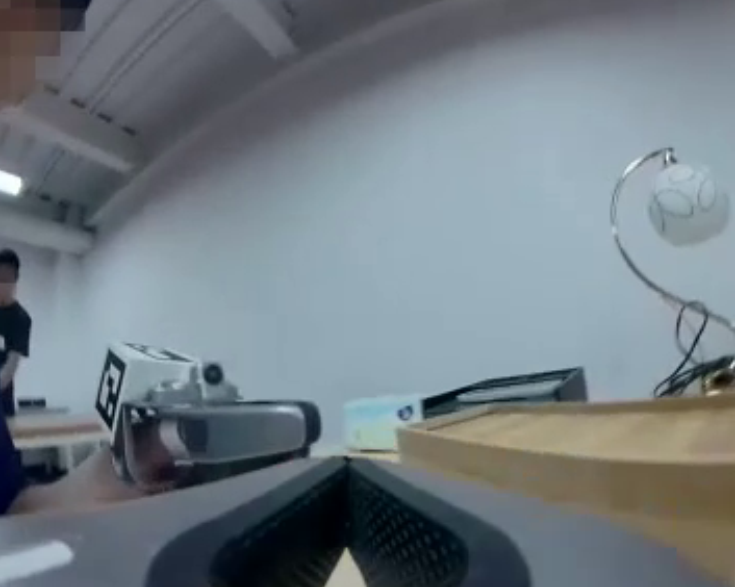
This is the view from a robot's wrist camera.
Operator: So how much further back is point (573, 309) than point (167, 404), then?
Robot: Approximately 0.783 metres.
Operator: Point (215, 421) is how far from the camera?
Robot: Approximately 0.160 metres.
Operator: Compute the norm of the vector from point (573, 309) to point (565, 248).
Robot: Approximately 0.212 metres.
